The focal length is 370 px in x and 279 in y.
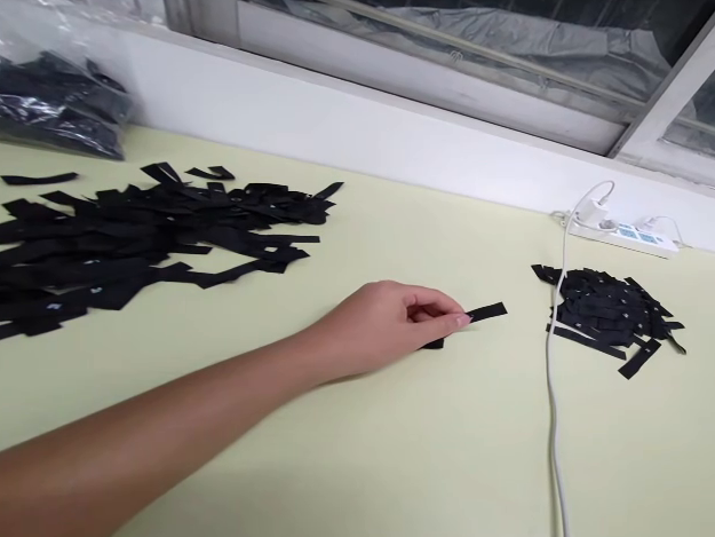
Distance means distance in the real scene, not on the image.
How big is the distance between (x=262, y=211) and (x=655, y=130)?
2.047 feet

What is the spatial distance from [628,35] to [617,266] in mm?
634

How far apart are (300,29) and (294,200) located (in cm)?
35.4

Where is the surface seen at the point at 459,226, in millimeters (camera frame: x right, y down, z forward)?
(139, -77, 517)

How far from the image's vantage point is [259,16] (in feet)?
1.899

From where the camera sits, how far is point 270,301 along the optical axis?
0.386 metres

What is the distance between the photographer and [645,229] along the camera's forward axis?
1.756 feet

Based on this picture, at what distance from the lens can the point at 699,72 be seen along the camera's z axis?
379 millimetres

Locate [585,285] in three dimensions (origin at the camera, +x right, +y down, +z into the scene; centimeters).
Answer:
(27.5, 3.5, 40.1)

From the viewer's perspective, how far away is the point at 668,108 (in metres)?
0.433

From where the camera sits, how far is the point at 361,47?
57.2 centimetres

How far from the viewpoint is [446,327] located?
30.3 cm

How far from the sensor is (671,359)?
328mm

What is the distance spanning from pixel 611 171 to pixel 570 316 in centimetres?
39.3

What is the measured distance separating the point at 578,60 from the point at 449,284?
0.696 metres

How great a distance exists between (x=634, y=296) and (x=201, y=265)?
0.474m

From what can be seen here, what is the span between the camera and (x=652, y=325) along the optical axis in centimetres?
36.7

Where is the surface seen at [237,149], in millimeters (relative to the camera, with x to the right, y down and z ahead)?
(-156, -227, 629)
